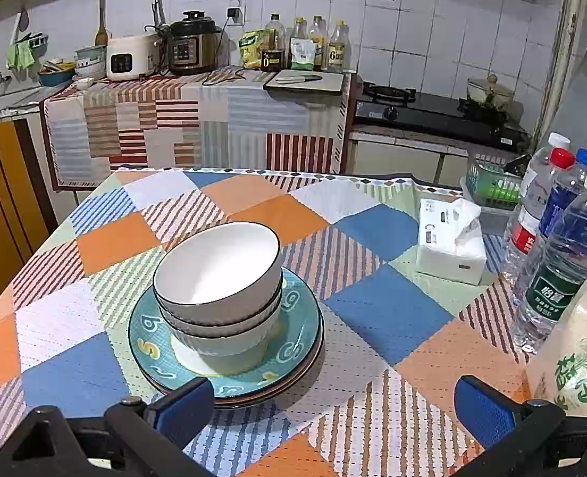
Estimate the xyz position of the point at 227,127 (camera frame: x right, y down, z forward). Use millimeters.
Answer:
(-257, -431, 1487)

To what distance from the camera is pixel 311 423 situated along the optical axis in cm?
34.3

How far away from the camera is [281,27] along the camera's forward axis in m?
1.60

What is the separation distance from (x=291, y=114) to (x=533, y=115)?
3.591ft

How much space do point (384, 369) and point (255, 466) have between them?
0.564ft

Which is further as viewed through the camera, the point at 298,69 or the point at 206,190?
the point at 298,69

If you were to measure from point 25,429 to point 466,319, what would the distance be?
48.4cm

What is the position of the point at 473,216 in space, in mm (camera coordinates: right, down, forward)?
(246, -36, 508)

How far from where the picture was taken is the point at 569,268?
1.116 feet

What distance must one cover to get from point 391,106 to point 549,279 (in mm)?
1222

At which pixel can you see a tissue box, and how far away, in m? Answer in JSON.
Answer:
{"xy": [452, 242], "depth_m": 0.503}

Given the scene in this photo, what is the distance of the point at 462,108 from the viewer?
5.068ft

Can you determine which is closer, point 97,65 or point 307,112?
point 307,112

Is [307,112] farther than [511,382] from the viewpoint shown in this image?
Yes

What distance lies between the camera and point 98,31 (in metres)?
1.68

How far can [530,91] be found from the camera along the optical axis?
151.3cm

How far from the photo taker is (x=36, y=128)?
155.3 centimetres

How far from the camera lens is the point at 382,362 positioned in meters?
0.40
